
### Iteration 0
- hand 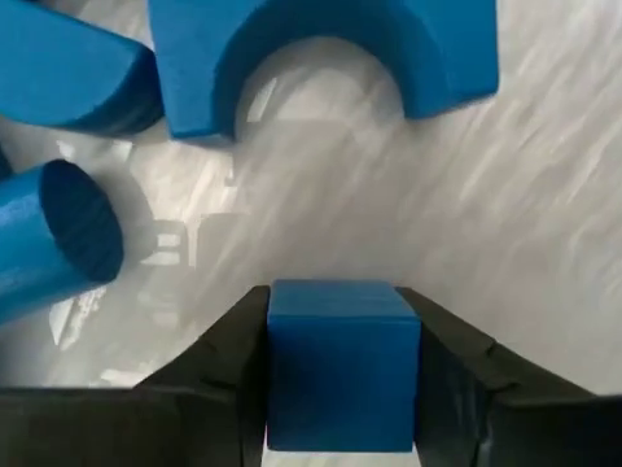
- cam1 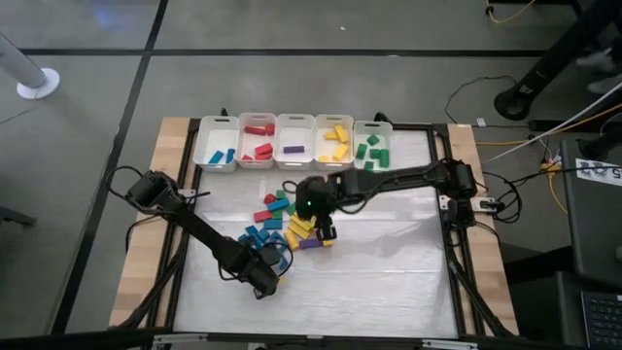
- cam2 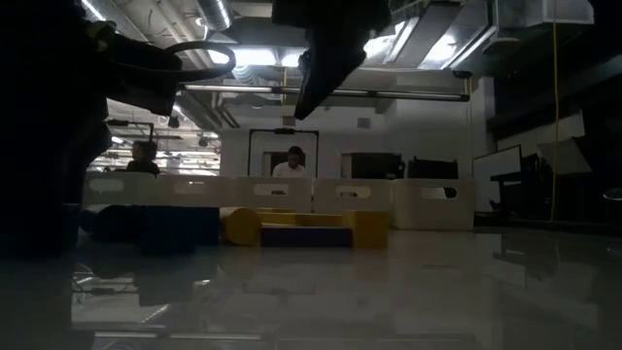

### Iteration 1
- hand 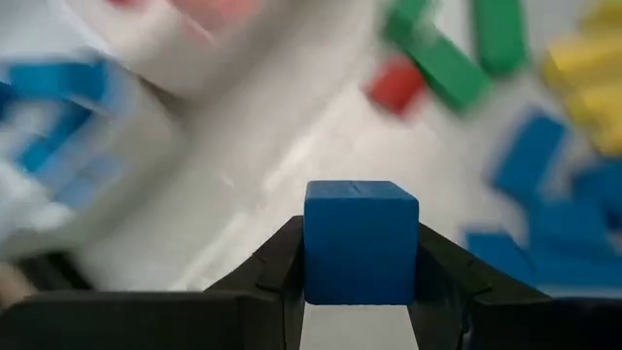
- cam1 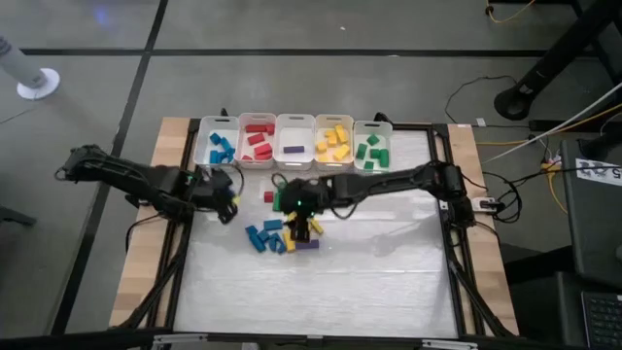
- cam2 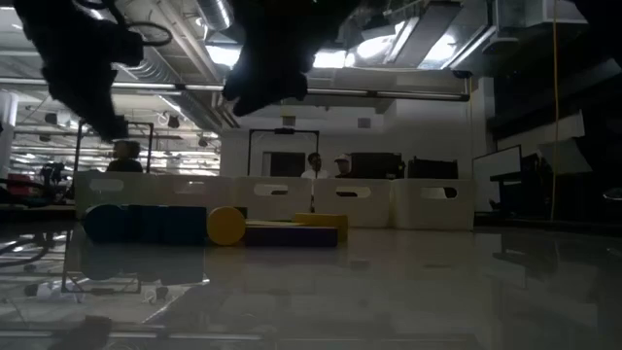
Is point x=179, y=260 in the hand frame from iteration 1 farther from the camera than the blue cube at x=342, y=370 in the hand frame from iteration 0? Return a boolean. true
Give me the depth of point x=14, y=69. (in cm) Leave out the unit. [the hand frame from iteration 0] 6.8
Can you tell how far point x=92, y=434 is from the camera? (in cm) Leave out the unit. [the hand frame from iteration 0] 3.4
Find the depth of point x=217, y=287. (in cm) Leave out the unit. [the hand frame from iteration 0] 10.7
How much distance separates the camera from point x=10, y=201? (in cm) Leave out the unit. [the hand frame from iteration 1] 23.0
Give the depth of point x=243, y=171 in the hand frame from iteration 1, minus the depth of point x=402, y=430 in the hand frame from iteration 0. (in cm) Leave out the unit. 14.7
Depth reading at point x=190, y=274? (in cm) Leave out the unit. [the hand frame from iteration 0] 10.6
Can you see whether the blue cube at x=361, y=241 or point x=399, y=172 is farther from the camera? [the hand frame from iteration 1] point x=399, y=172
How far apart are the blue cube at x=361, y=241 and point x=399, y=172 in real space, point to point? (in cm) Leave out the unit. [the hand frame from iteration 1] 15.5
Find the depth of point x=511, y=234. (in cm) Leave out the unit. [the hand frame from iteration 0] 11.0
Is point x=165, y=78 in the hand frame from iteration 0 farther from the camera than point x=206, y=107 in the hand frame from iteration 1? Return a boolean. false
